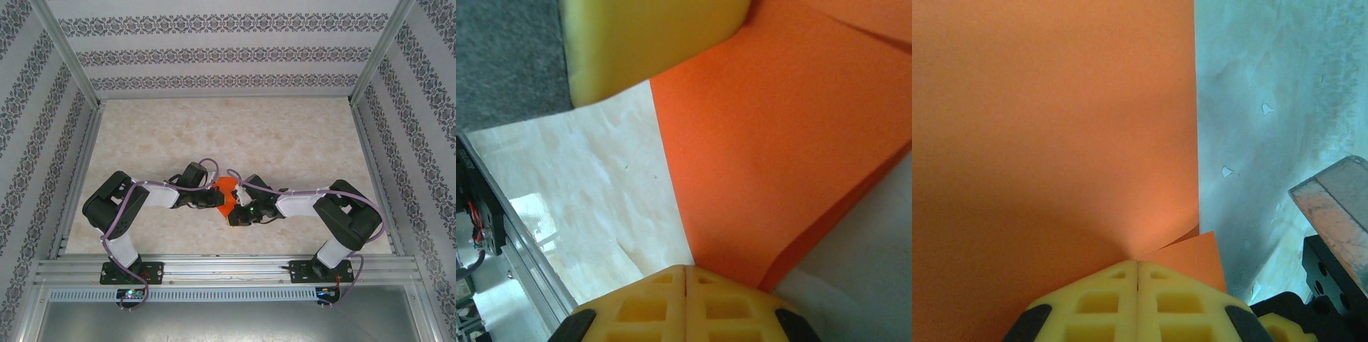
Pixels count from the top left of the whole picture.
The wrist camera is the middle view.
The image puts pixel (x=525, y=269) at a depth of 25.8 centimeters.
Seen from the camera, the sheet at pixel (x=776, y=142) lies at a depth of 6.3 centimeters.
Of pixel (x=539, y=183) and the aluminium rail at pixel (x=519, y=235), the one farther from the camera is the aluminium rail at pixel (x=519, y=235).
The image puts pixel (x=735, y=184) at a depth of 7.3 centimeters.
From the viewpoint of this photo, pixel (x=621, y=22) is 4.0 centimeters away.
Comparing pixel (x=509, y=301) with pixel (x=622, y=146), the nearer to the camera is pixel (x=622, y=146).
